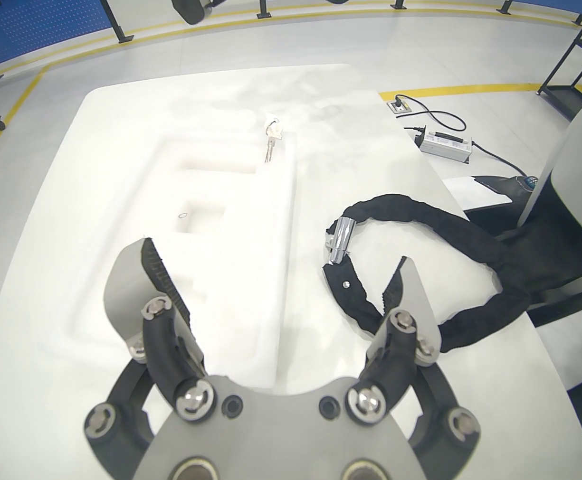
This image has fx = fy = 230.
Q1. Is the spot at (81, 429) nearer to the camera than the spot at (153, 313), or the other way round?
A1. The spot at (153, 313) is in front.

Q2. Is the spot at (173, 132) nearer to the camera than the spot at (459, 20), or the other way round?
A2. The spot at (173, 132) is in front.

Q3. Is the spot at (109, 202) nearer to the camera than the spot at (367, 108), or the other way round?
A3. The spot at (109, 202) is in front.

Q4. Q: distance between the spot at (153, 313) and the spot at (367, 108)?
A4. approx 495 millimetres

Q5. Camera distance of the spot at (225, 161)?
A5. Depth: 296 millimetres.

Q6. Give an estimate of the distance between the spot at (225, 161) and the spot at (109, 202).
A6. I get 170 millimetres.

